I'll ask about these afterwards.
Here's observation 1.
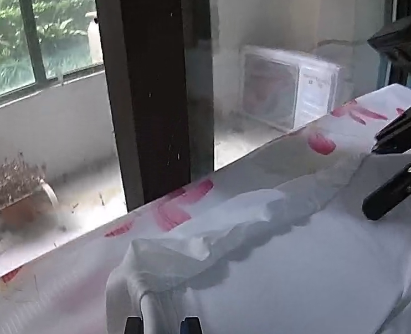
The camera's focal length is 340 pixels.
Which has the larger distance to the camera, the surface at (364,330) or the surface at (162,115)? the surface at (162,115)
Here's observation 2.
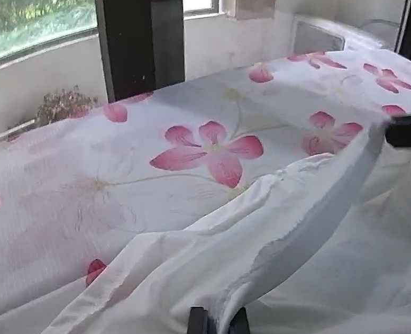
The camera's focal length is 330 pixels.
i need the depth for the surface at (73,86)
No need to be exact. 161 cm
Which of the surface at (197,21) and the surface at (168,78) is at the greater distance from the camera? the surface at (197,21)
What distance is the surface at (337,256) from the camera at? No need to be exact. 20 cm
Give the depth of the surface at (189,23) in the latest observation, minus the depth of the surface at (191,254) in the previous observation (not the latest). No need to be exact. 163 cm
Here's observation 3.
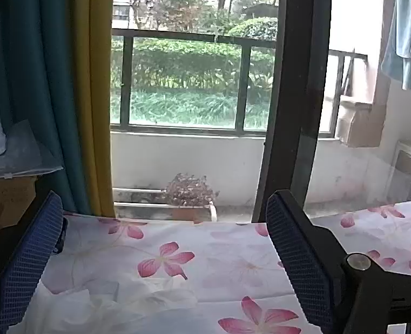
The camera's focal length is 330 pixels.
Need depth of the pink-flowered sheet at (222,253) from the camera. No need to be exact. 58 cm
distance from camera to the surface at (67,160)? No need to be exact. 53 cm
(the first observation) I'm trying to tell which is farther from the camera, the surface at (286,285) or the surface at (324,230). the surface at (324,230)
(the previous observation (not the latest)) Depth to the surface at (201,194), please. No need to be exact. 25 cm
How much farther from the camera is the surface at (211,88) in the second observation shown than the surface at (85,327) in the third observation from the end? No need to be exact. 23 cm
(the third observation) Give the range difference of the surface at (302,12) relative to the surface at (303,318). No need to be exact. 17 cm
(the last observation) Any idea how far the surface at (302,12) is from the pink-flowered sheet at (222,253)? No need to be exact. 49 cm
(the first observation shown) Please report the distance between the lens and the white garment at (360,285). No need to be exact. 18 cm
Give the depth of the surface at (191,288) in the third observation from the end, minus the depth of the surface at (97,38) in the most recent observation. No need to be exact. -28 cm
